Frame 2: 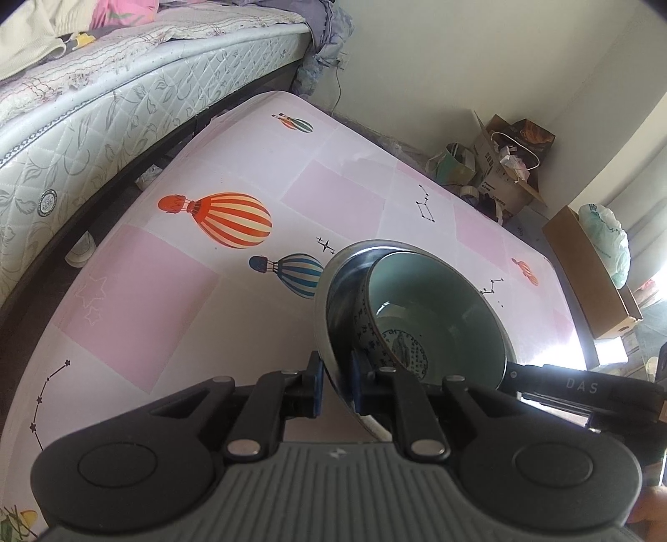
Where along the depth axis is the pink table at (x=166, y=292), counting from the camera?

18.5 cm.

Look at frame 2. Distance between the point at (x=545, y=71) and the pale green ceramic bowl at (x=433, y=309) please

177.2 cm.

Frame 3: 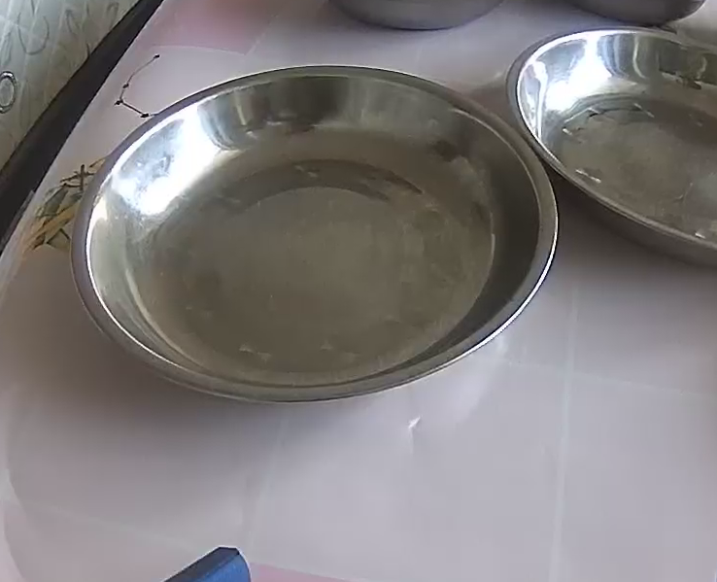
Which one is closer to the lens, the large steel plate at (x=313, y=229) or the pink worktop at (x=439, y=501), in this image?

The pink worktop.

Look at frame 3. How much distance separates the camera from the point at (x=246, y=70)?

41.9 cm.

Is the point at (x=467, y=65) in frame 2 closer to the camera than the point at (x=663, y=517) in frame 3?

No.

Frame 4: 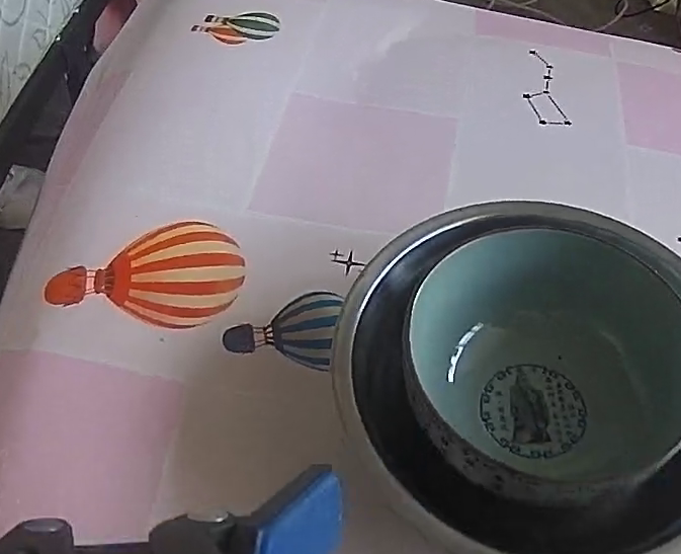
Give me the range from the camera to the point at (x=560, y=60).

48.6 cm.

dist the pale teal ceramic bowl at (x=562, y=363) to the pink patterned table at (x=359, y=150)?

17.8 cm.

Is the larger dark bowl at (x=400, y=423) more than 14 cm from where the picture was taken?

Yes.

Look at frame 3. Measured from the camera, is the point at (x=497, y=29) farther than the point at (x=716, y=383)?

Yes.

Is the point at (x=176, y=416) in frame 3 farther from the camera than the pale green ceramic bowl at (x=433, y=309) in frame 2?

Yes.

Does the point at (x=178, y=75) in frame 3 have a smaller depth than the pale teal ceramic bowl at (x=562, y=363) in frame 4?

No.

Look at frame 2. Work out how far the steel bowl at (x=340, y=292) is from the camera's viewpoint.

17.9 cm.

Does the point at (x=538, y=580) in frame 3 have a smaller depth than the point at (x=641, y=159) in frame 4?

Yes.

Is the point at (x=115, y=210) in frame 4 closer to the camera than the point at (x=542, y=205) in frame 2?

Yes.

